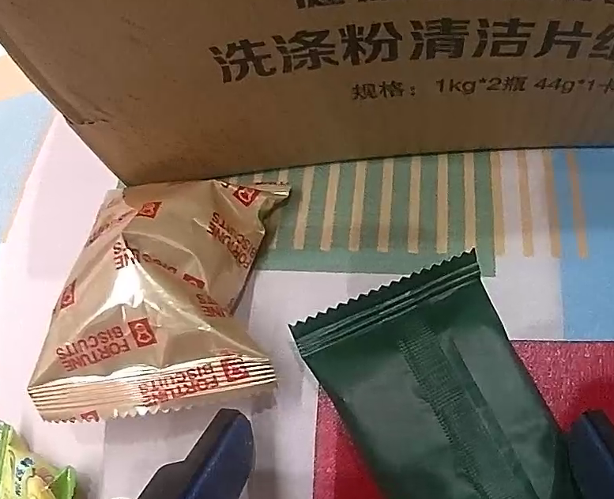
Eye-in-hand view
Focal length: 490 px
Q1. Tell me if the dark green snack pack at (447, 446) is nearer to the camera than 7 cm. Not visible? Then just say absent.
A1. No.

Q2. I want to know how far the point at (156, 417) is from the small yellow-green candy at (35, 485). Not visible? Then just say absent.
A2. The segment joining the point at (156, 417) and the small yellow-green candy at (35, 485) has a length of 4.8 cm.

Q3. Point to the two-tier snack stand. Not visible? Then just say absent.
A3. absent

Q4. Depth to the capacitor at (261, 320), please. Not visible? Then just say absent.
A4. absent

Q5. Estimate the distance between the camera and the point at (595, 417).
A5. The distance between the lens and the point at (595, 417) is 9.2 cm.

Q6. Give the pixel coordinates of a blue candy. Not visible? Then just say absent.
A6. absent

